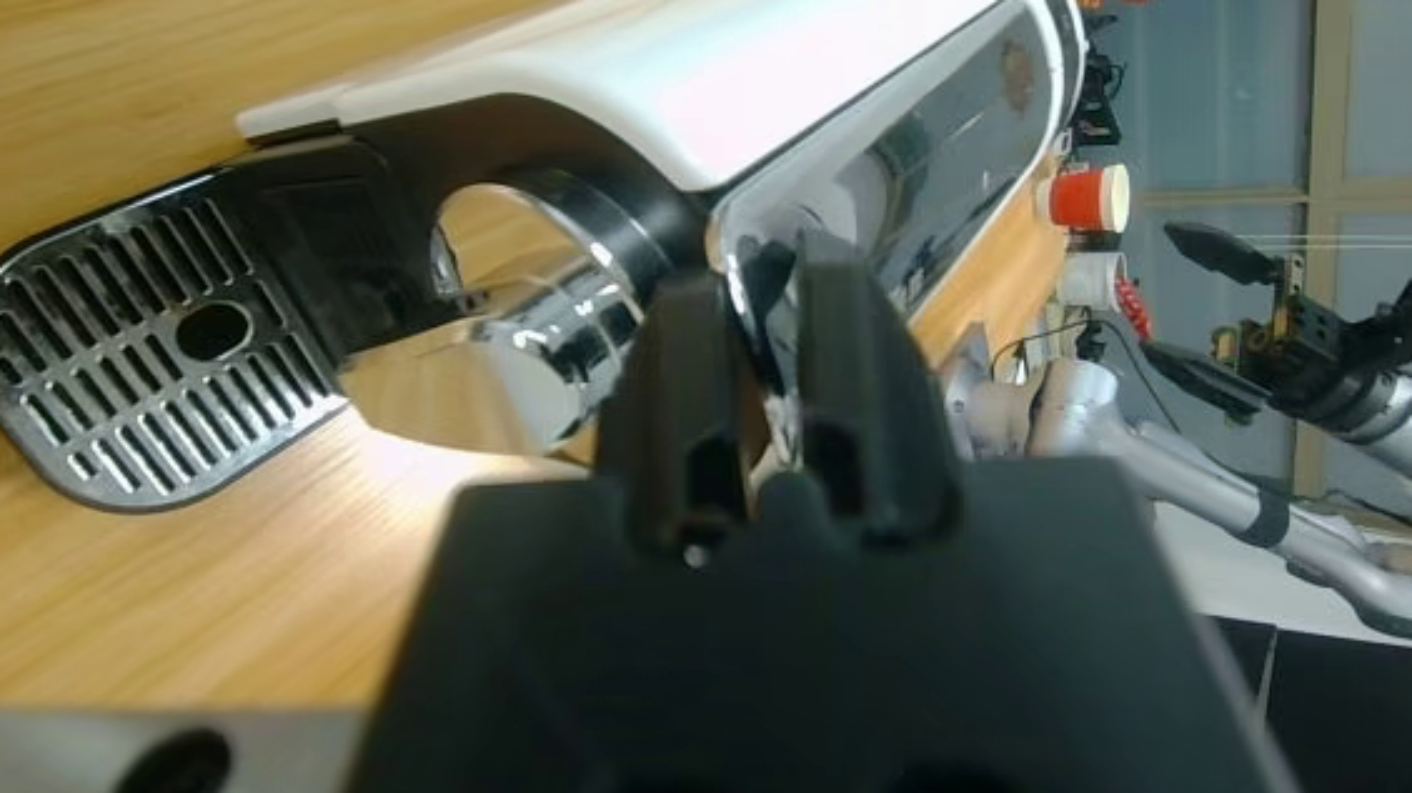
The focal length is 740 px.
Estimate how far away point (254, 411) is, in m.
0.24
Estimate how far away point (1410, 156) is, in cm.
206.7
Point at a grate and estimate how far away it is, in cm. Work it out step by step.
Location: (138, 353)
Edge pixels: (61, 229), (220, 487)
Size in pixels = √((220 − 61)² + (487 − 229)²) = 303 px
True size ≈ 8.5 cm
Depth = focal length × true size ÷ size in pixels = 740 × 8.5 ÷ 303 = 20.8 cm
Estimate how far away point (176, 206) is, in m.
0.21
